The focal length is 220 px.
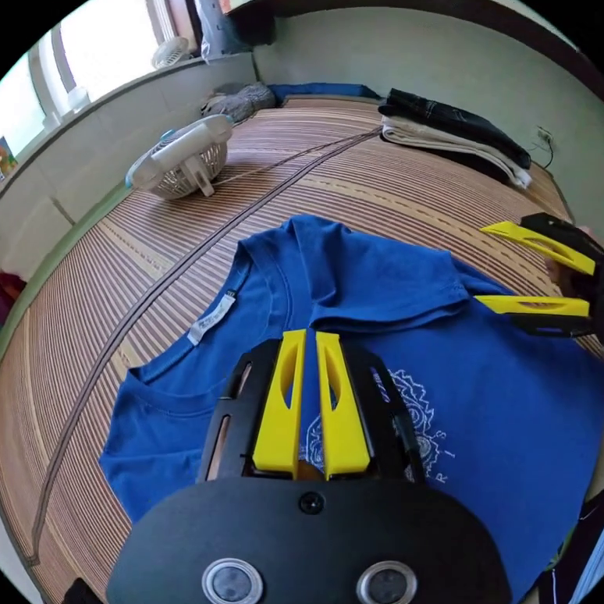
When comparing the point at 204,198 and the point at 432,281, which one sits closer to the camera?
the point at 432,281

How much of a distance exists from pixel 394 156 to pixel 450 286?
524mm

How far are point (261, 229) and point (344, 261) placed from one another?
199 mm

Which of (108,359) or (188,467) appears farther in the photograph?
(108,359)

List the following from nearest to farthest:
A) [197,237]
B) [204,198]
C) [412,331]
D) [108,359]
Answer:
1. [412,331]
2. [108,359]
3. [197,237]
4. [204,198]

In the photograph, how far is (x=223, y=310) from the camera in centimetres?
31.7

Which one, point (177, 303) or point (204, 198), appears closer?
point (177, 303)

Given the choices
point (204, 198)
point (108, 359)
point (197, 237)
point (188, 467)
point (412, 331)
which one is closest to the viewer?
point (188, 467)

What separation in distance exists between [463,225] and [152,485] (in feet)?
2.270

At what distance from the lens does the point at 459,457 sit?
0.171 metres

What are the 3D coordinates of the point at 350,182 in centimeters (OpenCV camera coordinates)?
(11.7, -29.5, 49.8)

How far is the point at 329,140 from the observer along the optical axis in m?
0.708

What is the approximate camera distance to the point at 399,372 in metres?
0.241

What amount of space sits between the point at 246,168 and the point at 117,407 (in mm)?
735

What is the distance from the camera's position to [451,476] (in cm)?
16.1

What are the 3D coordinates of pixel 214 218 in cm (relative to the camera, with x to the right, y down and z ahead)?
(-21.5, -21.3, 50.7)

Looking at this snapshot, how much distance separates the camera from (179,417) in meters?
0.231

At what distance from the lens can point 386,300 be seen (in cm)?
29.5

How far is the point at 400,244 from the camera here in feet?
1.124

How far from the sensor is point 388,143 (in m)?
0.649

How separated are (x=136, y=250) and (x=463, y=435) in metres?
0.786

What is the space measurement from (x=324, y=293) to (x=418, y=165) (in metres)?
0.547

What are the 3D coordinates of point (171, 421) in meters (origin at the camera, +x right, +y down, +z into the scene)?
(-0.174, 0.150, 0.229)
